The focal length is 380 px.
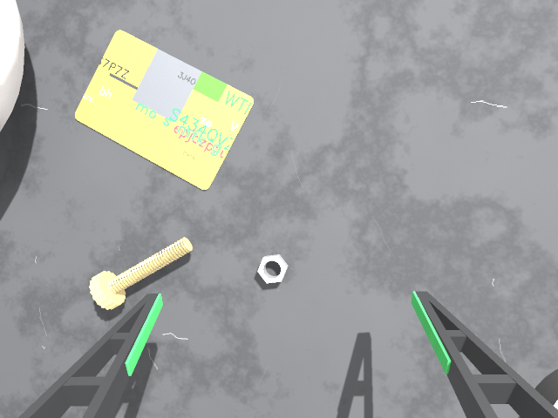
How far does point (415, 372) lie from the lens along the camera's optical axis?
0.18 metres

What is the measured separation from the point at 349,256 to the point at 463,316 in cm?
6.0

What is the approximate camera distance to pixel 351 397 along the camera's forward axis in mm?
187

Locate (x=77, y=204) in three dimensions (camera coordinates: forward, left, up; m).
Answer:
(0.206, 0.110, 0.003)

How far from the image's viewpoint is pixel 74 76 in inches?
8.14

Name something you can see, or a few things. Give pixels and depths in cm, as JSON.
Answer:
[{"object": "nut", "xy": [264, 273], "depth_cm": 18.6}, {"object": "card", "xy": [164, 109], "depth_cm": 19.9}, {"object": "bolt", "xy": [113, 286], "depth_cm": 18.9}]

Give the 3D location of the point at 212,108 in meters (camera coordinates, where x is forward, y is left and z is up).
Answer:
(0.196, 0.035, 0.052)

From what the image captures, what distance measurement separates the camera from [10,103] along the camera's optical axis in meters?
0.18

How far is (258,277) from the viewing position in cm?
19.3

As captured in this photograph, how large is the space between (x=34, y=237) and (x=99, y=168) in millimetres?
54

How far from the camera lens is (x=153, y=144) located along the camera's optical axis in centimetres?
20.0

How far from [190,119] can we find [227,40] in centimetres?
4.5

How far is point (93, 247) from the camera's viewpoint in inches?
8.05

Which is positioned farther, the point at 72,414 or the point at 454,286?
the point at 72,414

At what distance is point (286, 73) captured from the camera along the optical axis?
7.56 inches

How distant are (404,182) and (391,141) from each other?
0.069ft

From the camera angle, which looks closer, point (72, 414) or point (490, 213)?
point (490, 213)
